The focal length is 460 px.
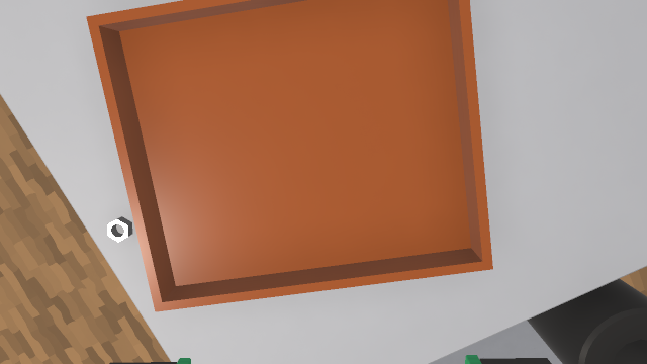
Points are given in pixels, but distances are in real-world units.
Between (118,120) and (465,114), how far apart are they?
238 mm

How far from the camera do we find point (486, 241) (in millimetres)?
325

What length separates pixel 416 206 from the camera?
0.35m

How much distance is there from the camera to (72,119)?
351mm

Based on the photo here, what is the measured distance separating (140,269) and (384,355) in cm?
21.1

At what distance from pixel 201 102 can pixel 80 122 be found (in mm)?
95

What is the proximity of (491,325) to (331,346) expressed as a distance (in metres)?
0.13

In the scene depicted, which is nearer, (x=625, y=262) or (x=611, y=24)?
(x=611, y=24)

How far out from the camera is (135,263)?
1.219ft

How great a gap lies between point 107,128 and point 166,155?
0.05 metres

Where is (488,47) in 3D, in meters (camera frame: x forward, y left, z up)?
(0.331, -0.118, 0.096)

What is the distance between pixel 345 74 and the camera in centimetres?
33.5

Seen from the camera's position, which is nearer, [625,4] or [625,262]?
[625,4]

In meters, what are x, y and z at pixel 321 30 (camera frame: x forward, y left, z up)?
(0.330, 0.002, 0.109)

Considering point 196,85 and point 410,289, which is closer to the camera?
point 196,85

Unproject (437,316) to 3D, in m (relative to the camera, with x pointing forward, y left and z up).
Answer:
(0.371, -0.091, -0.108)

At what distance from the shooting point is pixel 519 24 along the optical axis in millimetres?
327

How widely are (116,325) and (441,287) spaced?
3.505 feet

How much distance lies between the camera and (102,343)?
1198mm

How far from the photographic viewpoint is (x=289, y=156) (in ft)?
1.14

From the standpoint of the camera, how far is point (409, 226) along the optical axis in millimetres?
355
